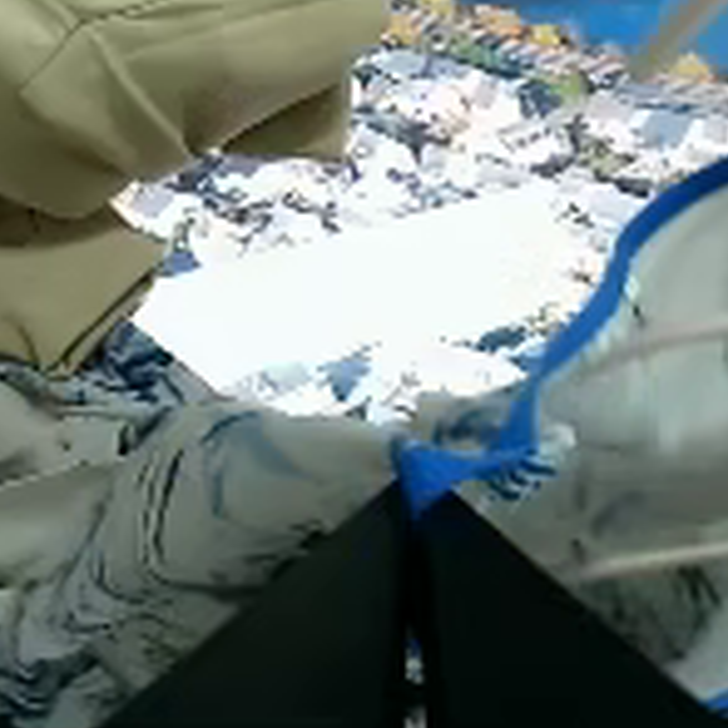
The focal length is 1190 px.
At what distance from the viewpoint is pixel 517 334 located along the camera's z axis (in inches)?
23.53

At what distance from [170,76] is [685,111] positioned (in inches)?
12.15

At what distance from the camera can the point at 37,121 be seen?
0.52 meters

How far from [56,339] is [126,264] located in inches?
2.01

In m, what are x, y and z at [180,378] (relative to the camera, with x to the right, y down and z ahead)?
(-0.086, 0.007, 0.562)

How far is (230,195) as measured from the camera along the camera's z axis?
0.60 m

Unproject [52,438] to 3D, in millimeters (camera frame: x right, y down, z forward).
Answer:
(-139, 33, 534)

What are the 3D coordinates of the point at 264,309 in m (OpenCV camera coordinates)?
(-0.048, -0.027, 0.581)

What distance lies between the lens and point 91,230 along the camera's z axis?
1.886 feet

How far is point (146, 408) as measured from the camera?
55.3cm

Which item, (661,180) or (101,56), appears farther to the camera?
(661,180)

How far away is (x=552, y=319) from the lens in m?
0.60

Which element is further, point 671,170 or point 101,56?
point 671,170

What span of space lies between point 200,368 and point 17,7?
0.589 feet

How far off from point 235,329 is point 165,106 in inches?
4.34

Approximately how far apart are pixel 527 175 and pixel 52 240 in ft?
0.81

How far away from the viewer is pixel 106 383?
21.84 inches

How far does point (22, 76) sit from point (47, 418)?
5.94 inches

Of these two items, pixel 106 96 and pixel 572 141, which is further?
pixel 572 141

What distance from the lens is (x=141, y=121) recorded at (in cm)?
53.4

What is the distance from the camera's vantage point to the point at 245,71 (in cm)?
54.7
